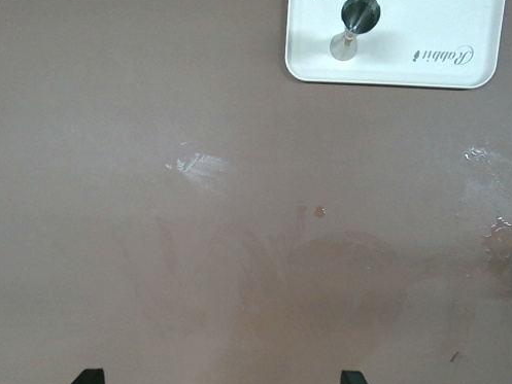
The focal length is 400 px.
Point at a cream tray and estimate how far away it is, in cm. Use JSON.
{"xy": [431, 54], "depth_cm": 58.5}
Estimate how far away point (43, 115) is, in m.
0.619
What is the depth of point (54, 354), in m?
0.674
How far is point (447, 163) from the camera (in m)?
0.608
